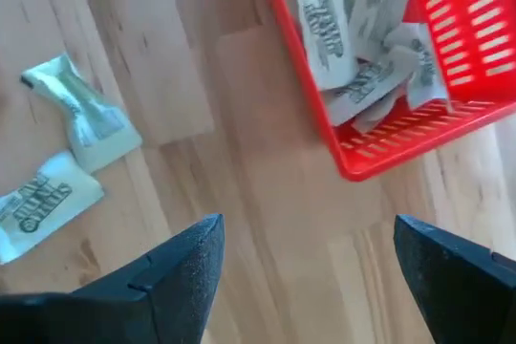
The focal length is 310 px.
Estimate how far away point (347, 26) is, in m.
0.176
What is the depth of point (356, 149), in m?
0.164
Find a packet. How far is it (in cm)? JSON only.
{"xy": [21, 218], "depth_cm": 16.8}
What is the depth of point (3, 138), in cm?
16.6
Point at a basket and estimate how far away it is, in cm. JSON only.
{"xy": [485, 49], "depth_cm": 16.6}
